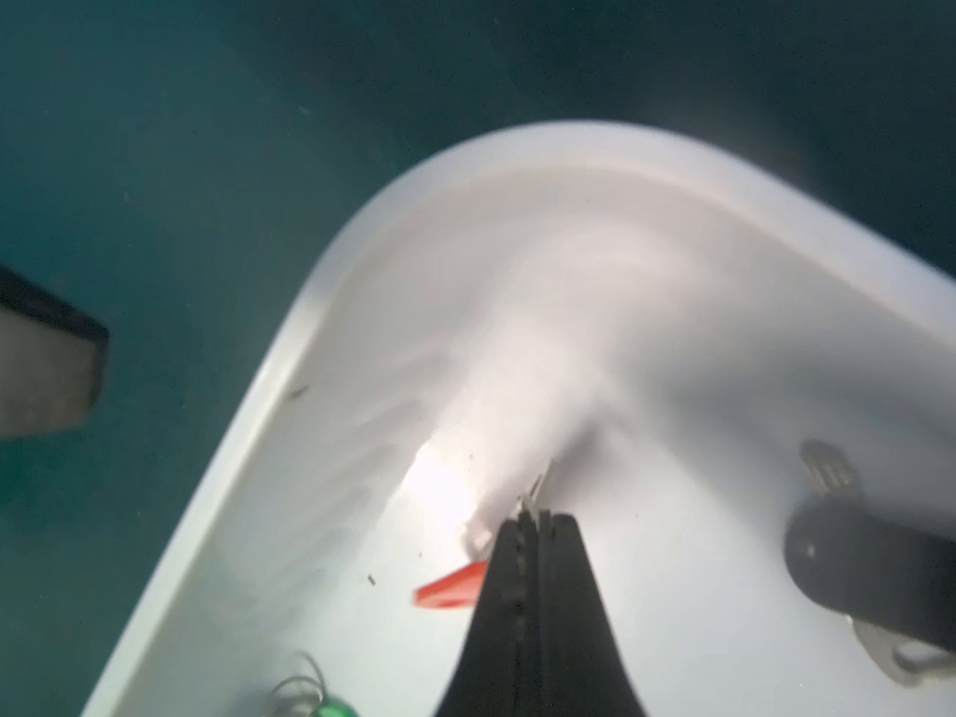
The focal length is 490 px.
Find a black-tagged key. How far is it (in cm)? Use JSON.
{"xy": [933, 587], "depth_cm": 10.2}
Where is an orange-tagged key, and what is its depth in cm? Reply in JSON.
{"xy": [455, 591], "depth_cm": 14.1}
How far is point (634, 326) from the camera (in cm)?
11.7
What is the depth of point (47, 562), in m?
0.20
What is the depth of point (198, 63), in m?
0.17
